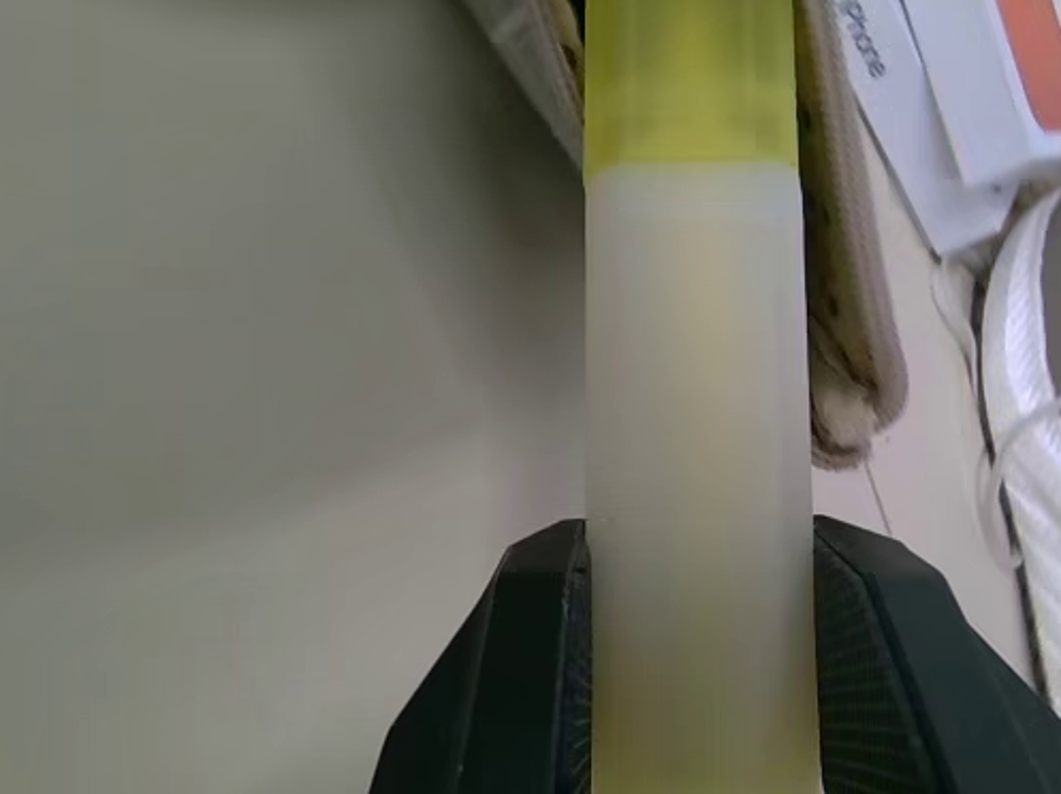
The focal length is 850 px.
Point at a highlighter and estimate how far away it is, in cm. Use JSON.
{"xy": [694, 402], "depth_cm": 8.9}
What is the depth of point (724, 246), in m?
0.090
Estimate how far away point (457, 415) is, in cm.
15.0
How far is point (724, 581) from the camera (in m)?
0.086
